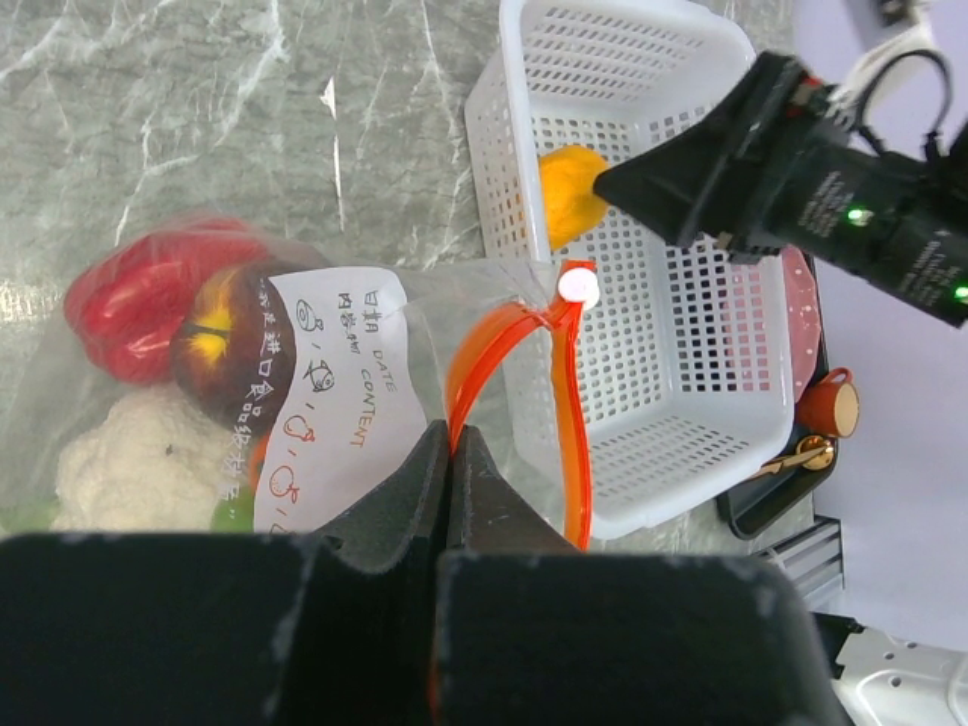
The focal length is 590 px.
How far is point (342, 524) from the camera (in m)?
0.08
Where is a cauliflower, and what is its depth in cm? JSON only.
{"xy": [142, 472], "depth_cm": 24.1}
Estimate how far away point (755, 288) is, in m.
0.50
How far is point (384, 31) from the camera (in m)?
0.40
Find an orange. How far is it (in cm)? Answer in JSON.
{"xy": [569, 170], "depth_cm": 41.5}
